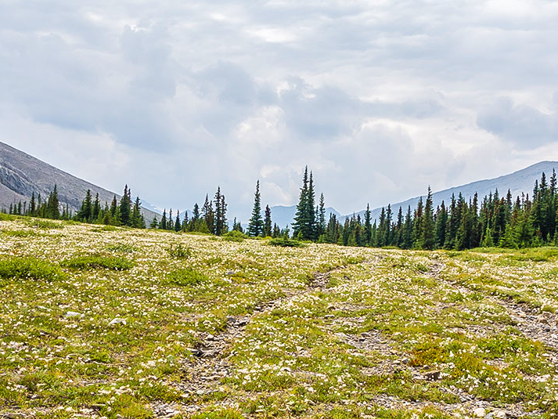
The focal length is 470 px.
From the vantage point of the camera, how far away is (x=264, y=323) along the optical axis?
67.6 ft

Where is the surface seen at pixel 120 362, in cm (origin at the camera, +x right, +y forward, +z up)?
(-523, 1496, -504)

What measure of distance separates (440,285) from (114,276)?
21691 millimetres

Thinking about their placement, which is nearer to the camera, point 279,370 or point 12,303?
point 279,370

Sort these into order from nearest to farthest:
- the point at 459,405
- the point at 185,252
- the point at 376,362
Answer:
the point at 459,405 → the point at 376,362 → the point at 185,252

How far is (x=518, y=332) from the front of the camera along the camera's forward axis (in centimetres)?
2168

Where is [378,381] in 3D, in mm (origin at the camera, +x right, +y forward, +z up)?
(3032, 15244, -5410)

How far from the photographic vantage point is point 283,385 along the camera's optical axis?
1413 centimetres

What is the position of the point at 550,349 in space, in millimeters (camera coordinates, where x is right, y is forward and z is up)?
(10312, 19543, -5445)

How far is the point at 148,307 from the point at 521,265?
44.1 meters

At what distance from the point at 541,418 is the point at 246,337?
9.85 meters

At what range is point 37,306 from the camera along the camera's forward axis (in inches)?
760

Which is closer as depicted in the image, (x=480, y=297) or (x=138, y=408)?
(x=138, y=408)

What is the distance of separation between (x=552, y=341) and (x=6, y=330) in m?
21.7

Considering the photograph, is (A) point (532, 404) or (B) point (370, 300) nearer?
(A) point (532, 404)

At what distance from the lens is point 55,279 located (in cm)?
2452

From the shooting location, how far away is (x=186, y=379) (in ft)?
47.1

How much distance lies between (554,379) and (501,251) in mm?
66089

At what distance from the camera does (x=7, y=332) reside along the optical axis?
53.0 ft

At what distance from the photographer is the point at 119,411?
1155 cm

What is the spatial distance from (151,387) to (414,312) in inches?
595

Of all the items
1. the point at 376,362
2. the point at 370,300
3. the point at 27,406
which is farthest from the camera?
the point at 370,300

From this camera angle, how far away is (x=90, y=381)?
13269 millimetres
